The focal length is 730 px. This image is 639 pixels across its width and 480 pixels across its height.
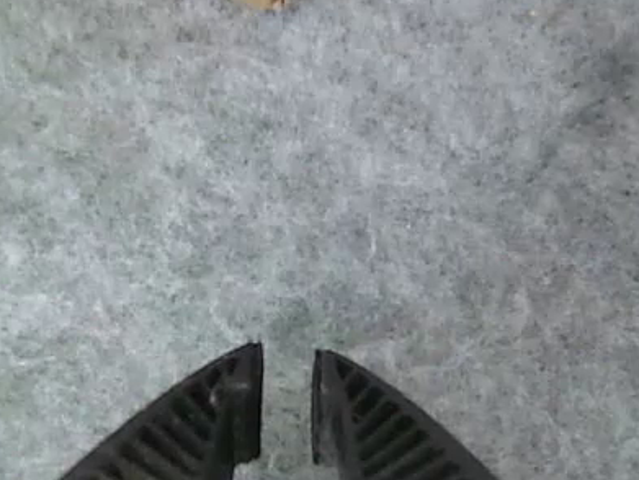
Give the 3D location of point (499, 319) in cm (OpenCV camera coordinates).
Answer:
(3.8, 1.7, 15.5)

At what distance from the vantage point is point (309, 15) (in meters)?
0.160

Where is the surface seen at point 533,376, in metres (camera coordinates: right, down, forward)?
(0.045, 0.029, 0.154)

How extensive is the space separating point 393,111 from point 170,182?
0.162 ft

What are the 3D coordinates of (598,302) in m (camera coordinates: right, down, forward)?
(0.060, 0.014, 0.157)

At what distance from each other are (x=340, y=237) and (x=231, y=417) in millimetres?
53

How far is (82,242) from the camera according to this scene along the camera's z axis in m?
0.151

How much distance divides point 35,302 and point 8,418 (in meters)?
0.023

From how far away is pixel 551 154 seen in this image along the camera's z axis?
162mm

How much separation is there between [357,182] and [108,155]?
0.169ft

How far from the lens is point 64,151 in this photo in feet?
0.502

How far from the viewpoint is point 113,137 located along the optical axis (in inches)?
6.05

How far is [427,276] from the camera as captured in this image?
0.510 feet

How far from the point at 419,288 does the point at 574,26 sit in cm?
6.9

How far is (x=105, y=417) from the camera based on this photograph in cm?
14.5

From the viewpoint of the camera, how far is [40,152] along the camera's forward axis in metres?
0.153

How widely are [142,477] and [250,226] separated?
0.224 feet

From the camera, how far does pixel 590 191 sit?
16.1 centimetres
